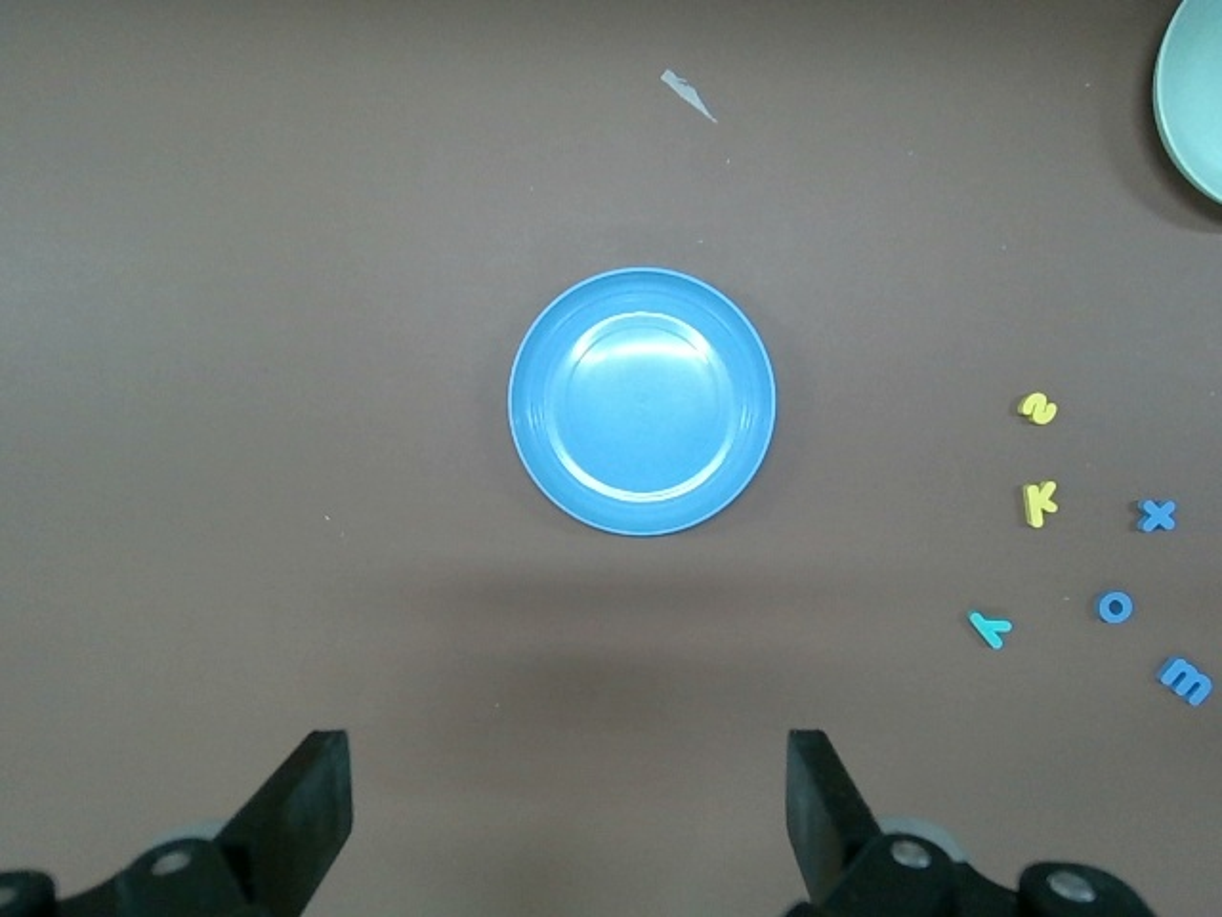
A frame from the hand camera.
Find the true width of the blue plate seen at (642, 390). -> 19.6 cm.
From this vantage point, how far off is the blue plate seen at (642, 390)? -> 56.1 cm.
